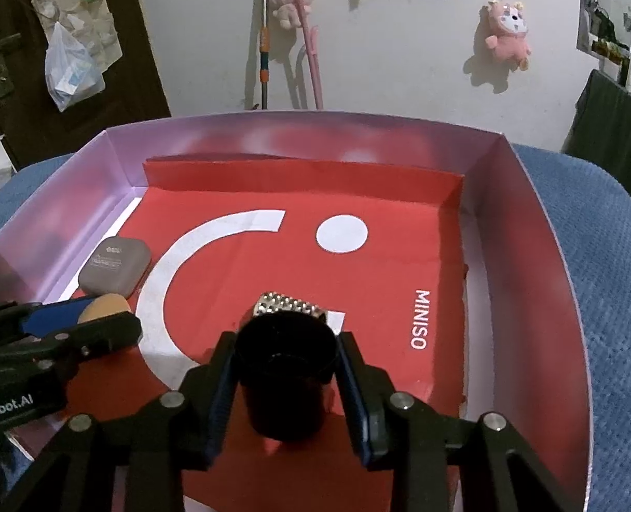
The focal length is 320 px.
distance from camera to the box at [540, 264], in millimeters? Roughly is fine. Its depth is about 110mm.
The black cylinder at [283, 383] is how far from the camera, in millimeters? Roughly is fine. Estimated at 95mm.
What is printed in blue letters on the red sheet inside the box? The letters on the red sheet are white, not blue, and they read MINISO.
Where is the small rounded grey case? In the box, near its left side
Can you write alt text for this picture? A black gripper holds a black cylinder over a pinkish box lined with a red MINISO sheet.
Give me the depth of point [321, 224]. [millimeters] Roughly is fine. Roughly 211mm.
What's the range from the camera to the point at [104, 308], in millimeters? Roughly is fine. That's 154mm.
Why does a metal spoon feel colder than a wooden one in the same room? Metal conducts heat away from your hand faster than wood does.
